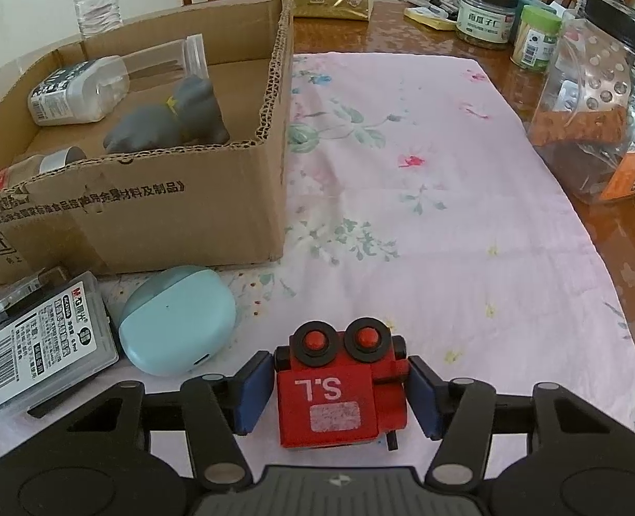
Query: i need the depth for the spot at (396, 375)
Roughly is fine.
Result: 0.12 metres
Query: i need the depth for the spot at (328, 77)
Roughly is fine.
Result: 0.32 metres
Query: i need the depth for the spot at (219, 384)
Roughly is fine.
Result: 0.10 metres
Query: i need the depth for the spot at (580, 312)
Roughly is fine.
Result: 0.18 metres
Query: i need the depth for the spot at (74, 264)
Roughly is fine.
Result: 0.18 metres
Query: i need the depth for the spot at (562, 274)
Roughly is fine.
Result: 0.19 metres
